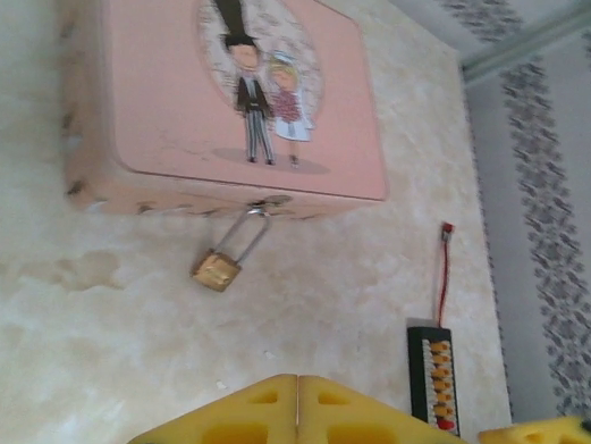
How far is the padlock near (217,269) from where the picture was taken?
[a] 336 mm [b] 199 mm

a

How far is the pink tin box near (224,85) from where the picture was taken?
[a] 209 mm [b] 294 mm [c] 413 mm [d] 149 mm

b

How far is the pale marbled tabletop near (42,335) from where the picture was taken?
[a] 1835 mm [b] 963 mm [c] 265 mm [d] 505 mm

c

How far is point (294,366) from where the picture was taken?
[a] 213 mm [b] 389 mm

b

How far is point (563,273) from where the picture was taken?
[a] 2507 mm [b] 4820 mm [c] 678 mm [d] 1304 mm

c

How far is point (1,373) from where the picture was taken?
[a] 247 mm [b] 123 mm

a

